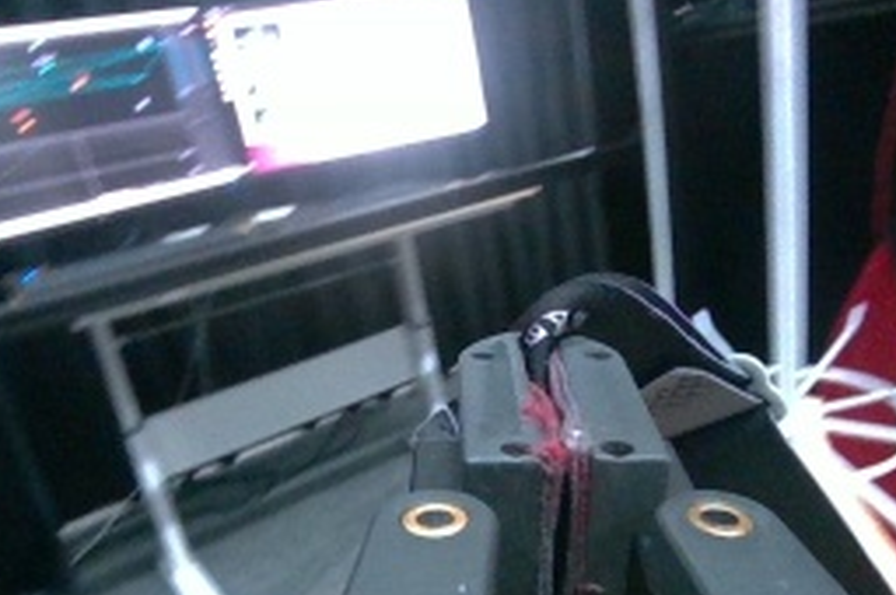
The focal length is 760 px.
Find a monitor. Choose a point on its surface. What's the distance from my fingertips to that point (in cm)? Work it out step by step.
Where the fingertips would meet: pixel (526, 426), depth ≈ 11.4 cm
Monitor: pixel (61, 120), depth ≈ 143.0 cm
Ahead = object depth - fingertip depth = 143.0 - 11.4 = 131.6 cm
Right of the fingertips ≈ -76.9 cm
Down from the fingertips ≈ -49.1 cm
Straight-line distance = √(ahead² + right² + down²) = √(131.6² + (-76.9)² + (-49.1)²) = 160.1 cm
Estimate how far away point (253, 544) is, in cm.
186.2
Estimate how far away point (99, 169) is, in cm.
148.2
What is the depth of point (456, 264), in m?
2.59
